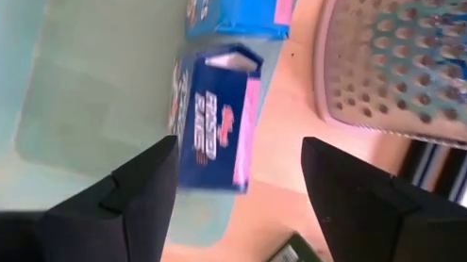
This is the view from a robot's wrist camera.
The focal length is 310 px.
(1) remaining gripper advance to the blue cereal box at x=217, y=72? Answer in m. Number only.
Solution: 0.053
